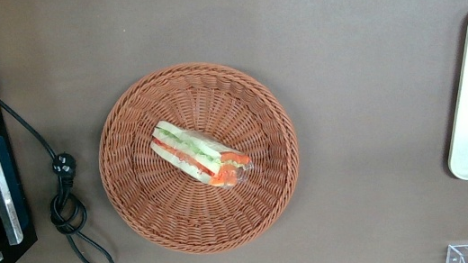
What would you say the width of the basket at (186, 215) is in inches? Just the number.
11.4
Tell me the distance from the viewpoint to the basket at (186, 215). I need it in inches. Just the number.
23.0
